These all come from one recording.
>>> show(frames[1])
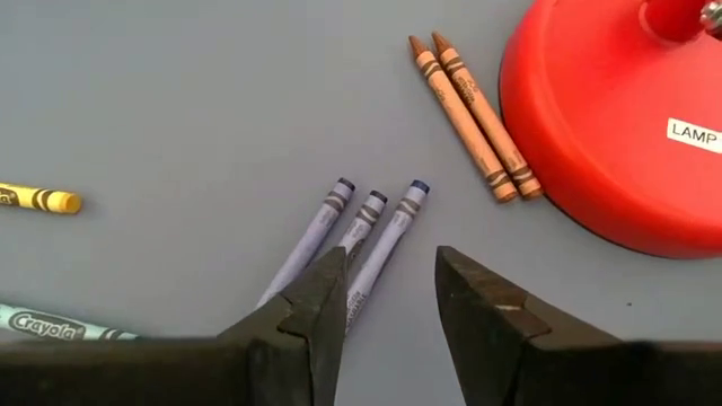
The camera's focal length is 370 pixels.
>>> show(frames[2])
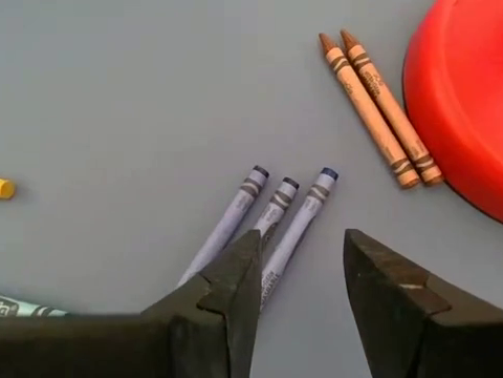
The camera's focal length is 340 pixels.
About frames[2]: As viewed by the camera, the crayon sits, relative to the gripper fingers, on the right.
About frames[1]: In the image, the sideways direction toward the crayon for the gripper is right.
